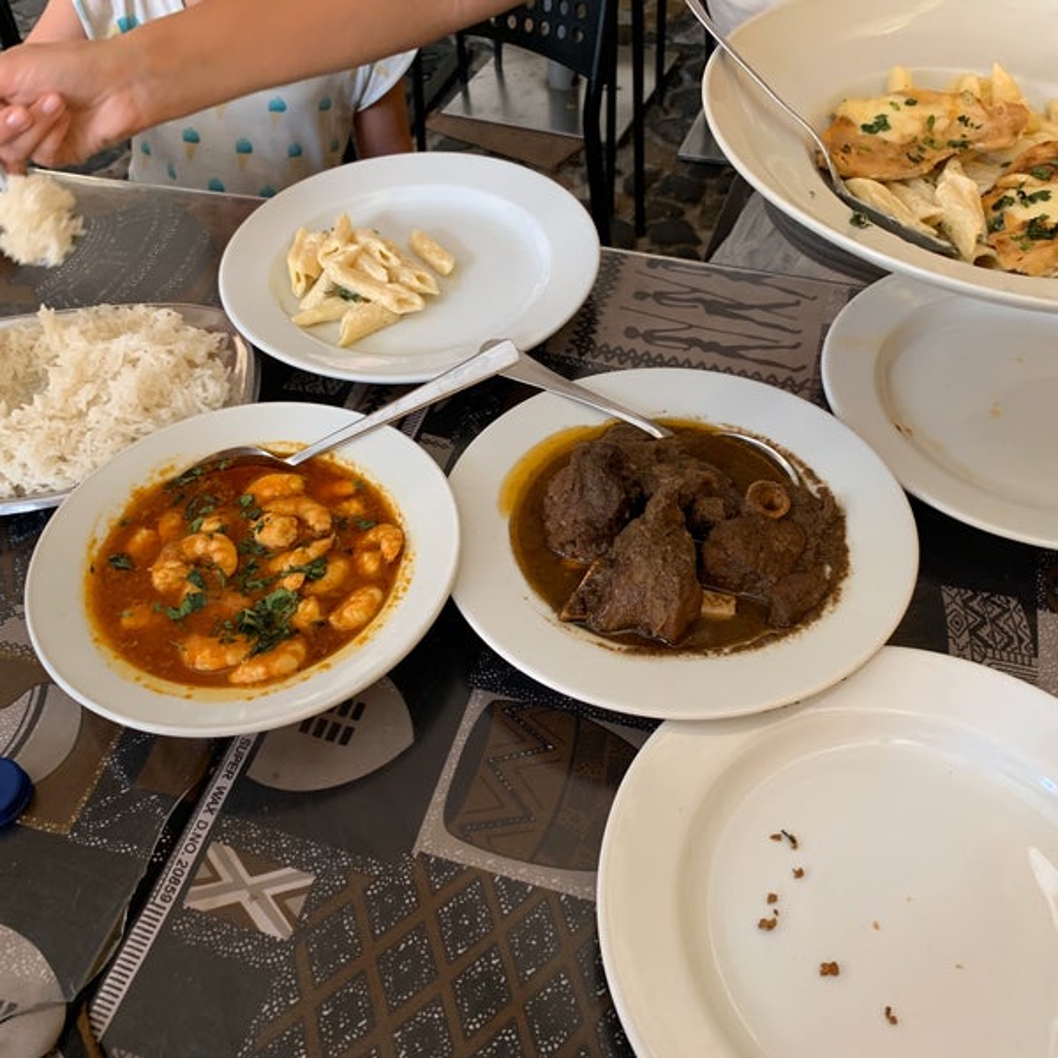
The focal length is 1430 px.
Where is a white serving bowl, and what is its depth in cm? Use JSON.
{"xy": [265, 702], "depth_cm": 73.6}
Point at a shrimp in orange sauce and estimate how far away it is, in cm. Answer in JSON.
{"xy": [245, 572], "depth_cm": 81.1}
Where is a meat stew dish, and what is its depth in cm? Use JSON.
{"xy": [674, 538], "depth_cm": 78.9}
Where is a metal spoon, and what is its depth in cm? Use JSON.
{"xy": [381, 415], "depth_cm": 87.3}
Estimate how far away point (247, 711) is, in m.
0.73
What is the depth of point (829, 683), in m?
0.74
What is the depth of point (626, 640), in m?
0.78
